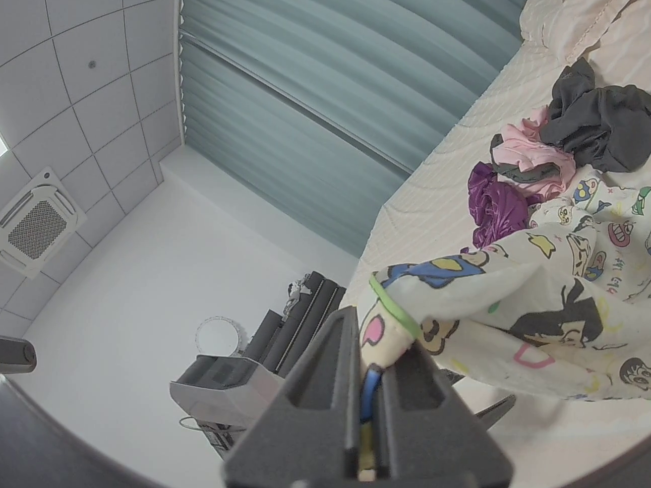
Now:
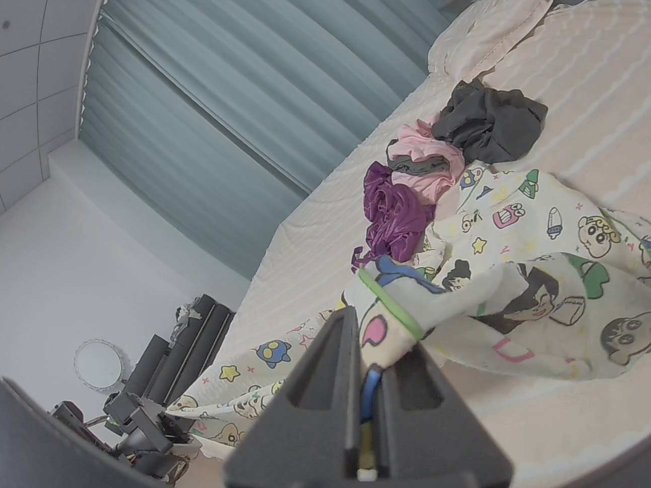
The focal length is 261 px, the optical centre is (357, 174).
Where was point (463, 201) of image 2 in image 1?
[578, 215]
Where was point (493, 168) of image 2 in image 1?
[608, 179]
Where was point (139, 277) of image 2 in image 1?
[255, 259]
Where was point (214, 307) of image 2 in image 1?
[322, 282]
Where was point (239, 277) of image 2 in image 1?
[348, 255]
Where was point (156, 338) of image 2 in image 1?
[270, 312]
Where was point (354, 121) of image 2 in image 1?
[449, 99]
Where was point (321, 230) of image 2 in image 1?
[426, 220]
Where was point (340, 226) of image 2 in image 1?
[445, 218]
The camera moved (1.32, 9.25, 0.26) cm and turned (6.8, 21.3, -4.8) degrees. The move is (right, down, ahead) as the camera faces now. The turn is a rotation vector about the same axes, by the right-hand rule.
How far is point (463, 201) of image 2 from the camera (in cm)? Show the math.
Match in image 1: (578, 215)
Lens distortion: too large to triangulate
Depth by eye ~ 42.3 cm
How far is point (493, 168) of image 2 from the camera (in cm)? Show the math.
Match in image 1: (608, 179)
Lens distortion: too large to triangulate
Depth by eye ~ 45.5 cm
